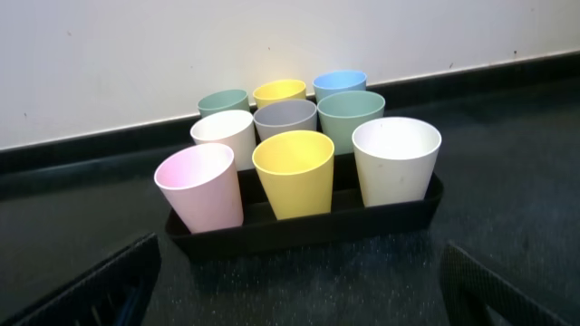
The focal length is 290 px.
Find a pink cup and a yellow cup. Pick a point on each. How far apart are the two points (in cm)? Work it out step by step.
Pink cup: pixel (196, 175), depth ≈ 31.8 cm
Yellow cup: pixel (293, 158), depth ≈ 31.7 cm
Gap in the image plane ≈ 10.7 cm
Depth gap = 31.8 - 31.7 = 0.1 cm
Straight-line distance = √(gap in the image plane² + depth gap²) = √(10.7² + 0.1²) = 10.7 cm
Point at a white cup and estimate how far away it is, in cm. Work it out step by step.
Location: (397, 140)
Edges: (394, 117), (404, 201)
Apparent size = √((404 - 394)² + (201 - 117)²) = 85 px
True size ≈ 8.5 cm
Distance = focal length × true size / apparent size = 290 × 8.5 / 85 = 29.0 cm
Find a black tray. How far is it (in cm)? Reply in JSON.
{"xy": [353, 222], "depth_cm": 27.5}
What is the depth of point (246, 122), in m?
0.372
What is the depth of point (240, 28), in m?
0.459
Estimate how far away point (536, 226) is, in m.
0.269
